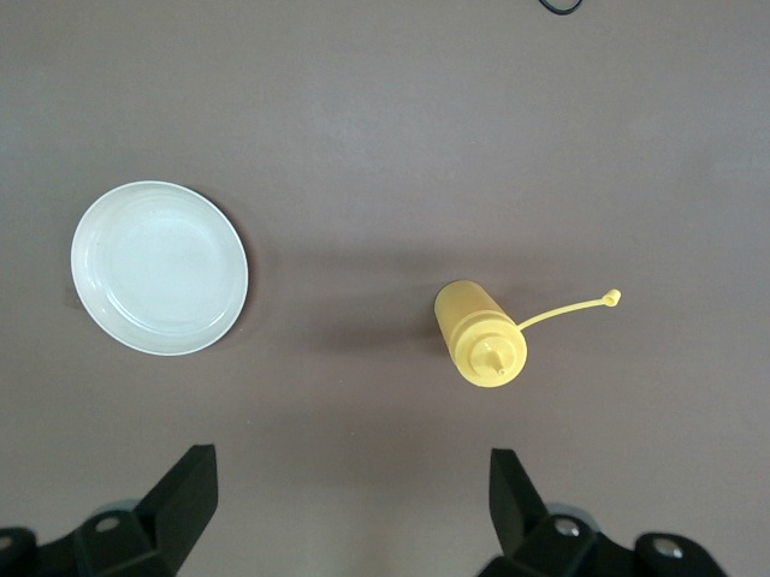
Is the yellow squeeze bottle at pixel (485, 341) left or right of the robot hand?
Right.
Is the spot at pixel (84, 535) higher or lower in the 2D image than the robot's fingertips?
Lower.
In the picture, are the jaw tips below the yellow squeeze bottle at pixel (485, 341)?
Yes.
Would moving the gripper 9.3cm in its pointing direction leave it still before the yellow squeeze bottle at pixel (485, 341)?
Yes.
